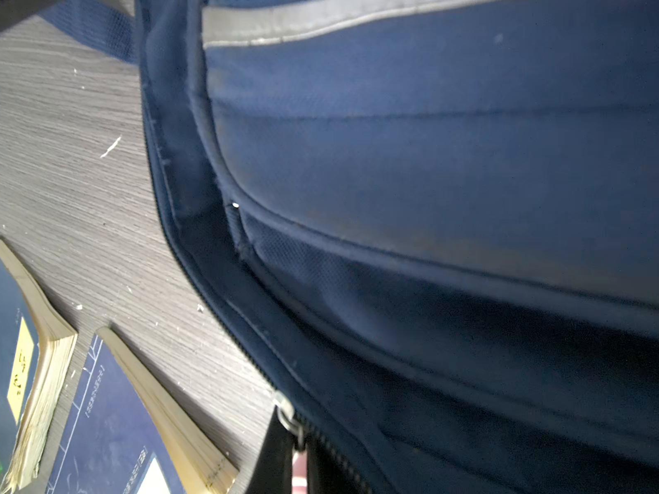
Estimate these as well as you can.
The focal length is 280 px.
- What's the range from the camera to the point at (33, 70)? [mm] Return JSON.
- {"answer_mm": 190}
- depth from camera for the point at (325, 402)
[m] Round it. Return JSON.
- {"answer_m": 0.09}
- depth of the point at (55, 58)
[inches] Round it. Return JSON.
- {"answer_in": 7}
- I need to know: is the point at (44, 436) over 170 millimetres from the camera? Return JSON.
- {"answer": true}
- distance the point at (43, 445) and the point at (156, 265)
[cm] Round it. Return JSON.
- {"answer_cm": 23}
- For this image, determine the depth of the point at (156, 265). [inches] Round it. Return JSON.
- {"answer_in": 7}
